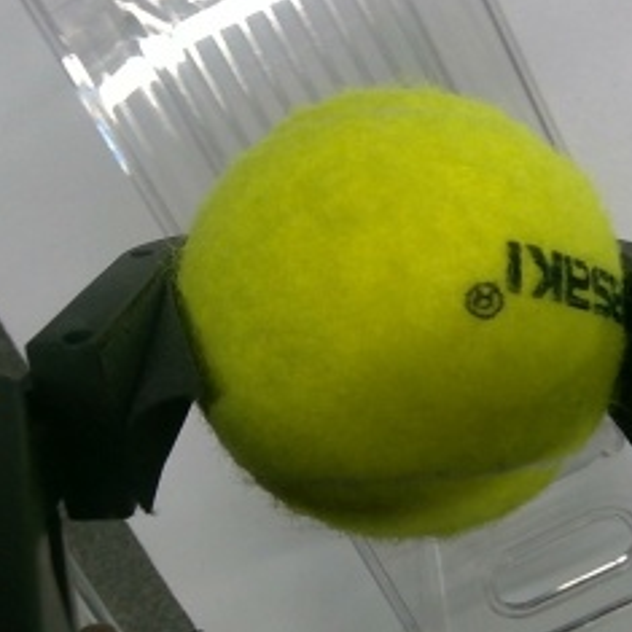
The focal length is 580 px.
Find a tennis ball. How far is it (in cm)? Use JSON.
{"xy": [399, 281], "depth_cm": 7.4}
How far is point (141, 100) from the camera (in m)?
0.211
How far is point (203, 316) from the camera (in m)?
0.086
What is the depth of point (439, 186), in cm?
7.7
